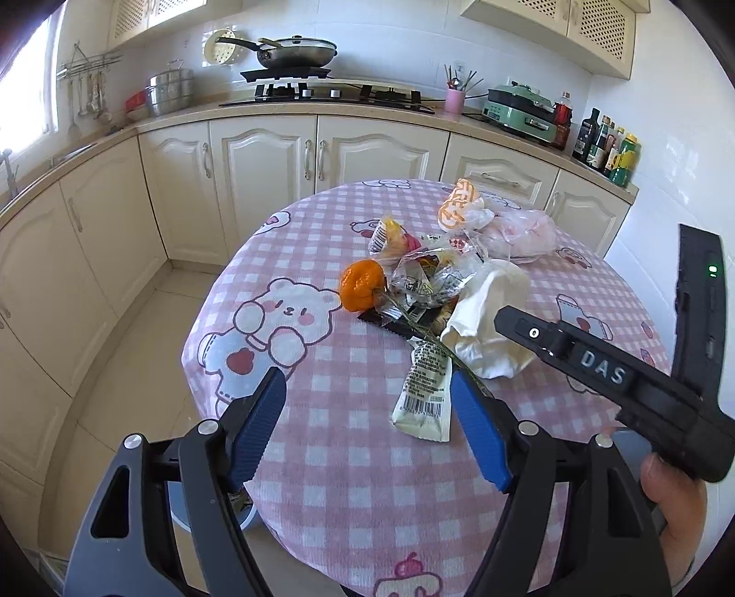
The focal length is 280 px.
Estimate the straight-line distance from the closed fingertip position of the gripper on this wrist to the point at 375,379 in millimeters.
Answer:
59

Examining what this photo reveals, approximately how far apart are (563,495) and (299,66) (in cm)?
125.9

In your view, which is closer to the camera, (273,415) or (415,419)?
(273,415)

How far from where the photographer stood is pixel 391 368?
0.19 m

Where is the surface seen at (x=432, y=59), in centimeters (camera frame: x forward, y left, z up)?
(94.4, -30.4, 111.8)

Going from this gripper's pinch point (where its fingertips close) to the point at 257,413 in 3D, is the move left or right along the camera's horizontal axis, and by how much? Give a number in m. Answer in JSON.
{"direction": "left", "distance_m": 0.036}

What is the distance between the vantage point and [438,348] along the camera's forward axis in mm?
193

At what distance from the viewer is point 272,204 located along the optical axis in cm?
97.6

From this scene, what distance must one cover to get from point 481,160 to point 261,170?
2.452 feet

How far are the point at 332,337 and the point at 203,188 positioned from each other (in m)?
1.07

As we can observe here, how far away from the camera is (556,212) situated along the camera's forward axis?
0.84 metres

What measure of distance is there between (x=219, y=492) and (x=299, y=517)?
0.10 meters

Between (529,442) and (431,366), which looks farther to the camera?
(431,366)

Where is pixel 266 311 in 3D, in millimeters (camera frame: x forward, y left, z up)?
(219, 81, -10)

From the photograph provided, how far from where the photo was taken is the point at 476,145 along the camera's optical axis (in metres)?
0.75

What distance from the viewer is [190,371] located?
20.7cm

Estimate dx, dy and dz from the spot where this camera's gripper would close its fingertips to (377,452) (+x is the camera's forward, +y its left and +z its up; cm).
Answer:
(1.8, -0.6, -5.4)

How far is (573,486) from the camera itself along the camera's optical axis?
0.174 ft

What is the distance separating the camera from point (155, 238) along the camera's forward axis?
1.07 meters

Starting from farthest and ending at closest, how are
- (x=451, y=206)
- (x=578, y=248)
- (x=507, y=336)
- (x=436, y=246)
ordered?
(x=578, y=248)
(x=451, y=206)
(x=436, y=246)
(x=507, y=336)

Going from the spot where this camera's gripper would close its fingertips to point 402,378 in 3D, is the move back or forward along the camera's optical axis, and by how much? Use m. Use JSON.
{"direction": "forward", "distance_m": 0.058}

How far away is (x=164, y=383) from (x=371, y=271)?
3.422 ft

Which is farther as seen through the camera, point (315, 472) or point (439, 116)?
point (439, 116)

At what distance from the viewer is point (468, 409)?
96mm

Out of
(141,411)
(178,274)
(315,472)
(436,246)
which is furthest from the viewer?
(178,274)

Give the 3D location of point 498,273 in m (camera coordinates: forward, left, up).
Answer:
(0.194, -0.097, 0.019)

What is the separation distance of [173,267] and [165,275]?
0.07 metres
